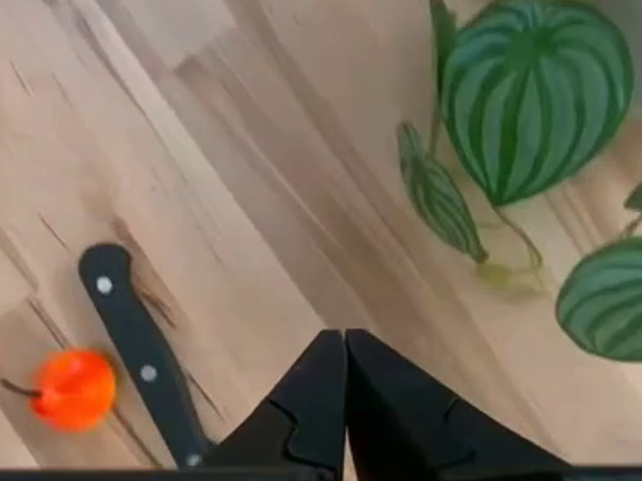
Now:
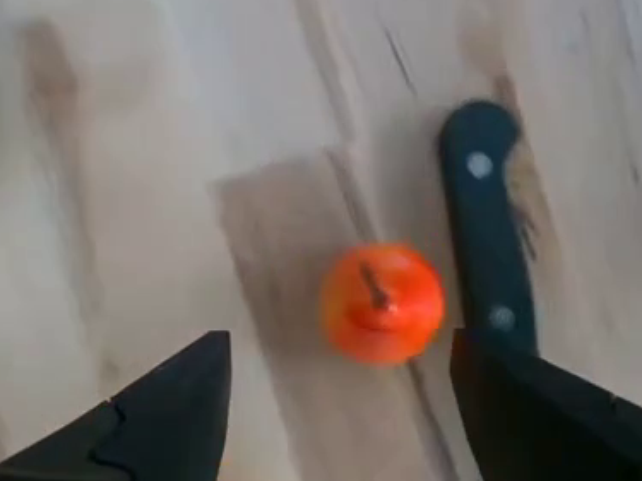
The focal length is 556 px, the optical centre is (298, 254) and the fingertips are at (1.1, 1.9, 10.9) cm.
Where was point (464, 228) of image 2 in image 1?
[110, 326]
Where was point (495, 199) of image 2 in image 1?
[122, 302]
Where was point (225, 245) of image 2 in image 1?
out of view
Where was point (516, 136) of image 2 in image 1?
[131, 256]
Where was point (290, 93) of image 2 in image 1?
out of view
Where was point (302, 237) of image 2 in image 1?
[27, 359]
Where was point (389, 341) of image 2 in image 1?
[66, 417]
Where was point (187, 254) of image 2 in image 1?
out of view
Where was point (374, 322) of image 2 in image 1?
[45, 410]
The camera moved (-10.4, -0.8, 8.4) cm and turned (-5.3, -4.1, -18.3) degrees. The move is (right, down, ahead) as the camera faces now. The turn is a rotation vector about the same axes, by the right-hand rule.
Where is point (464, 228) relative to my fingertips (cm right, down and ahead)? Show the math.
In image 1: (110, 326)
Lens distortion: small
Corrected for the turn = (110, 326) rotated by (5.3, 4.1, 18.3) degrees = (149, 219)
Shift in x = 149 − 464 = -315 px
Pixels from centre = 149 − 298 = -149 px
Depth = (focal length × move right − pixels from centre × move ahead) / shift = (556 × (-10.4) − (-149) × 8.4) / (-315) = (-5782.4 − (-1251.6)) / (-315) = -4530.8 / (-315) = 14.4 cm
Right of the camera = (x − centre x) × depth / focal length = (464 − 298) × 14.4 / 556 = 4.3 cm
Down from the camera = (y − centre y) × depth / focal length = (228 − 254) × 14.4 / 556 = -0.7 cm
Offset = (right, down, depth) − fingertips = (4.3, -0.7, 14.4) − (1.1, 1.9, 10.9) = (3.2, -2.6, 3.5) cm
If I closed now, would that point be between the fingertips? no
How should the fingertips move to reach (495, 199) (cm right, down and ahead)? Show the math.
In image 1: (122, 302)
Lens distortion: small
Corrected for the turn = (122, 302) rotated by (5.3, 4.1, 18.3) degrees = (166, 201)
Shift in x = 166 − 495 = -329 px
Pixels from centre = 166 − 298 = -132 px
Depth = (focal length × move right − pixels from centre × move ahead) / shift = (556 × (-10.4) − (-132) × 8.4) / (-329) = (-5782.4 − (-1108.8)) / (-329) = -4673.6 / (-329) = 14.2 cm
Right of the camera = (x − centre x) × depth / focal length = (495 − 298) × 14.2 / 556 = 5.0 cm
Down from the camera = (y − centre y) × depth / focal length = (199 − 254) × 14.2 / 556 = -1.4 cm
Offset = (right, down, depth) − fingertips = (5.0, -1.4, 14.2) − (1.1, 1.9, 10.9) = (3.9, -3.3, 3.3) cm
If I closed now, would that point be between the fingertips? no
